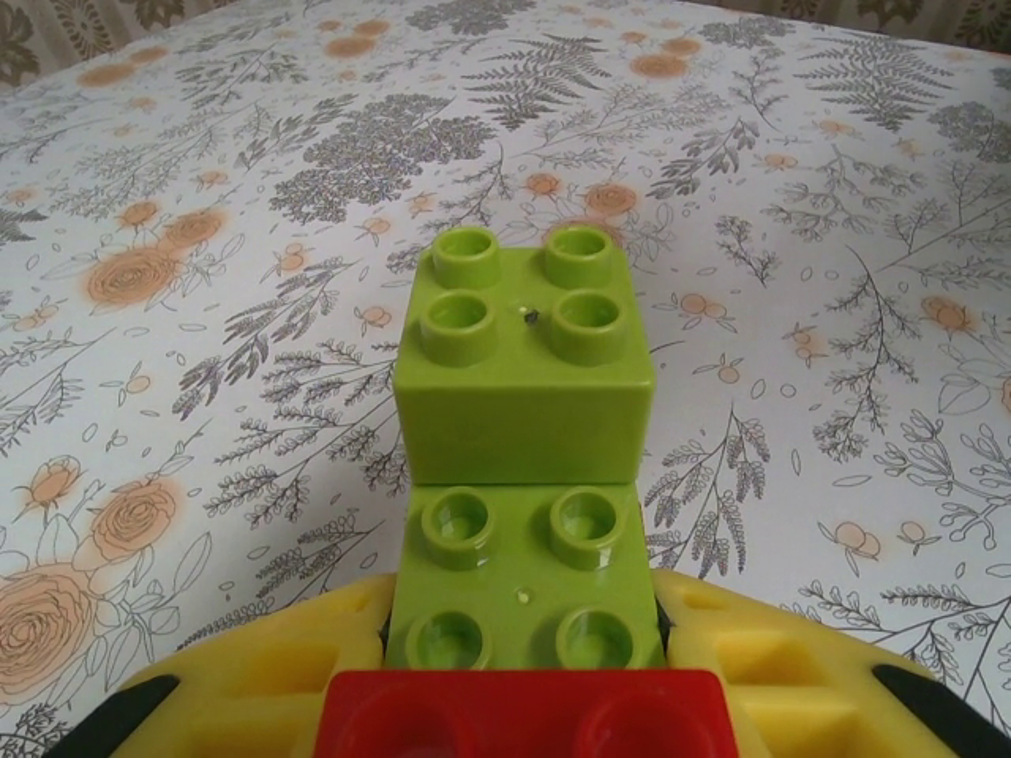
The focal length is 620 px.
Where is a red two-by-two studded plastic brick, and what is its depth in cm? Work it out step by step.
Position in the image: (651, 711)
Opposite edges: (323, 713), (727, 713)
Apparent size = 727 - 323 = 404 px
Real size ~ 3.6 cm
Distance = focal length * real size / apparent size = 620 * 3.6 / 404 = 5.5 cm
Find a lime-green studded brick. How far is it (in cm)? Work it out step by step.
Position in the image: (525, 379)
Opposite edges: (398, 357), (648, 354)
Apparent size = sqrt((648 - 398)**2 + (357 - 354)**2) = 250 px
Real size ~ 3.0 cm
Distance = focal length * real size / apparent size = 620 * 3.0 / 250 = 7.4 cm
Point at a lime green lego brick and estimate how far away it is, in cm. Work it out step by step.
Position in the image: (522, 577)
Opposite edges: (398, 577), (650, 577)
Apparent size = 650 - 398 = 252 px
Real size ~ 3.1 cm
Distance = focal length * real size / apparent size = 620 * 3.1 / 252 = 7.6 cm
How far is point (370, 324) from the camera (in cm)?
26.9
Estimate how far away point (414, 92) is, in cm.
42.1
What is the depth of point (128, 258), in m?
0.306
